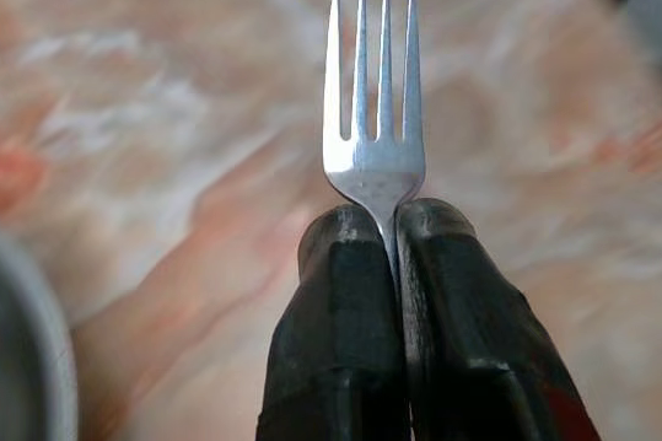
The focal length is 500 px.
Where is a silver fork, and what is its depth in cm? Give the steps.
Location: (377, 172)
Endpoints: (323, 138), (421, 138)
Size in pixels = 421 - 323 = 98 px
Real size ~ 2.2 cm
Distance from the camera = focal length * real size / size in pixels = 500 * 2.2 / 98 = 11.2 cm
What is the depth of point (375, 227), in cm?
8.9
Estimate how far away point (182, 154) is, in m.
0.217
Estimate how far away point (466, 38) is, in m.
0.290
